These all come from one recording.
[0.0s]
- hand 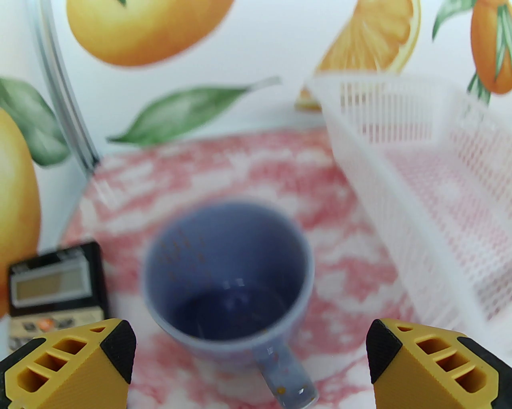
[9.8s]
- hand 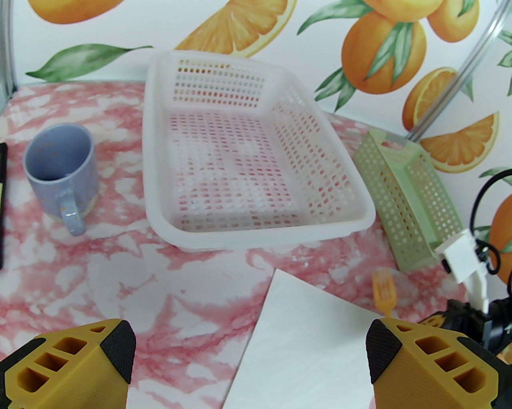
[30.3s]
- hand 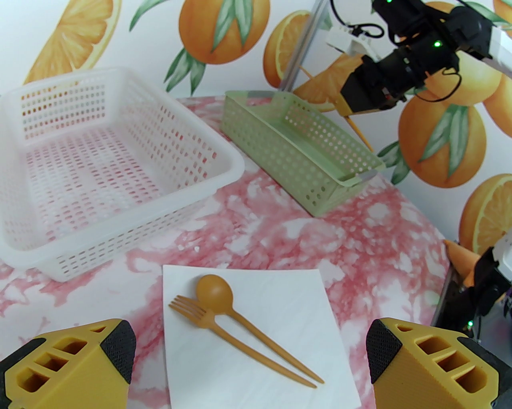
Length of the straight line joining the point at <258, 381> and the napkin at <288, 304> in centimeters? 10.3 centimetres
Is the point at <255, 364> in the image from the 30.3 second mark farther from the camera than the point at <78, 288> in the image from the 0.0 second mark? yes
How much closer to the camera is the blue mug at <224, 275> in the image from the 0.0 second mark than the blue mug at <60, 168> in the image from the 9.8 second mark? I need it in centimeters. 8.1 centimetres
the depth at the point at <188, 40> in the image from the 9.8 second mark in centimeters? 45.0 centimetres
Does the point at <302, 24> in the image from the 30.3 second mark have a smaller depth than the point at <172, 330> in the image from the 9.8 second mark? no
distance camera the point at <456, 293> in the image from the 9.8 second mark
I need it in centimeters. 44.3 centimetres
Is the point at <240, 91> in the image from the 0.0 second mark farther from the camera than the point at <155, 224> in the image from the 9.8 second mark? yes
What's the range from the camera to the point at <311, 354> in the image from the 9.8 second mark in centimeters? 28.7 centimetres
